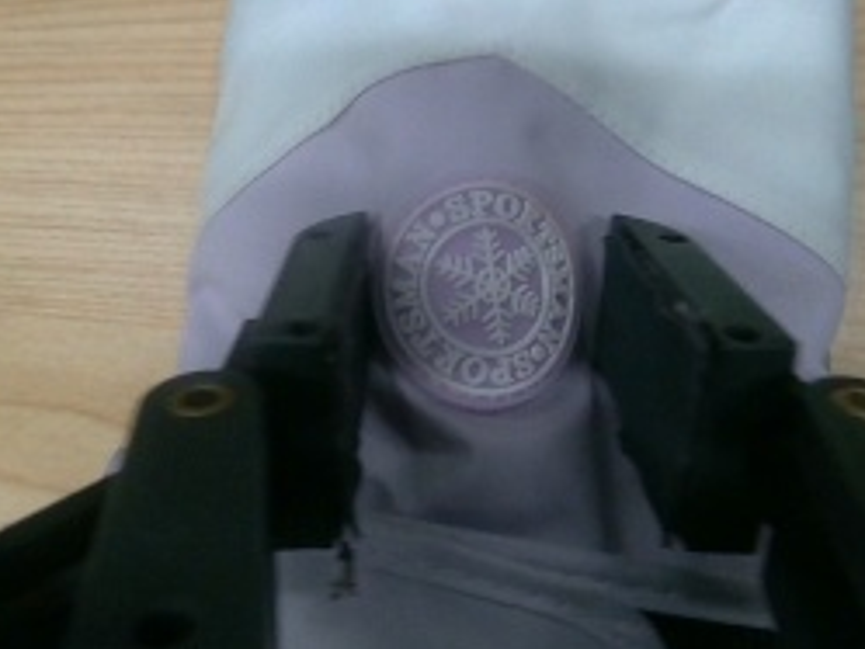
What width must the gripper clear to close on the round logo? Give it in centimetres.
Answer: 2.5 cm
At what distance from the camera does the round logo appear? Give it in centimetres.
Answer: 9.9 cm
